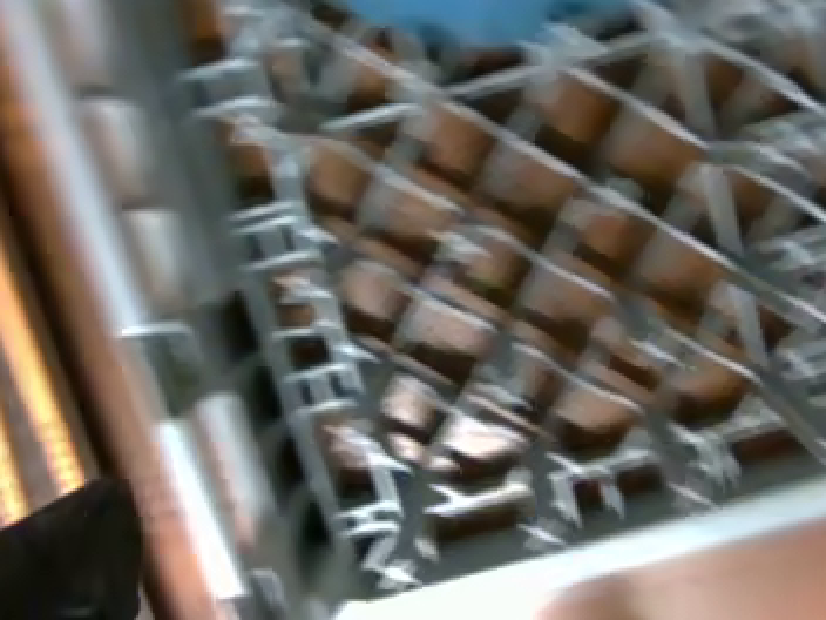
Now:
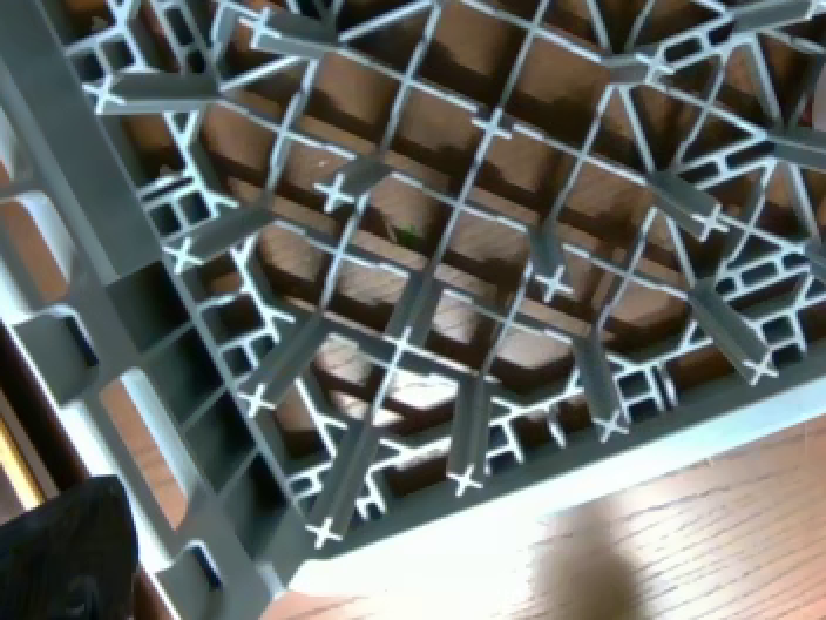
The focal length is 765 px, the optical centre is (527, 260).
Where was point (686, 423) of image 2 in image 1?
[737, 499]
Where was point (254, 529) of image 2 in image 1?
[303, 562]
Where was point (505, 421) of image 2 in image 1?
[561, 478]
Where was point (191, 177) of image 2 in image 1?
[290, 208]
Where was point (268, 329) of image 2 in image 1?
[339, 365]
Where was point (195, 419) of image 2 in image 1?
[270, 446]
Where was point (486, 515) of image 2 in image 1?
[529, 572]
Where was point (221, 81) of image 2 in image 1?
[324, 119]
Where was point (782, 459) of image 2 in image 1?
[823, 545]
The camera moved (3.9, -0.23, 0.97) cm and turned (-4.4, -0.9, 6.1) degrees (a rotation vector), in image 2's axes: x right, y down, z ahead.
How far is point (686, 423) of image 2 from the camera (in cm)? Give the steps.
In image 1: (737, 499)
Lens distortion: small
Corrected for the turn = (737, 499) rotated by (4.4, 0.9, -6.1) degrees = (767, 413)
Disparity in x = 767 - 686 = 81 px
Pixels from centre = 767 - 527 = 240 px
Depth = (focal length * move right - pixels from centre * move ahead) / disparity = (765 * 3.9 - 240 * 0.97) / 81 = (2983.5 - 232.8) / 81 = 2750.7 / 81 = 34.0 cm
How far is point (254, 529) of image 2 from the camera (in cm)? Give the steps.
In image 1: (303, 562)
Lens distortion: small
Corrected for the turn = (303, 562) rotated by (4.4, 0.9, -6.1) degrees = (351, 515)
Disparity in x = 351 - 254 = 97 px
Pixels from centre = 351 - 527 = -176 px
Depth = (focal length * move right - pixels from centre * move ahead) / disparity = (765 * 3.9 - (-176) * 0.97) / 97 = (2983.5 - (-170.72)) / 97 = 3154.22 / 97 = 32.5 cm
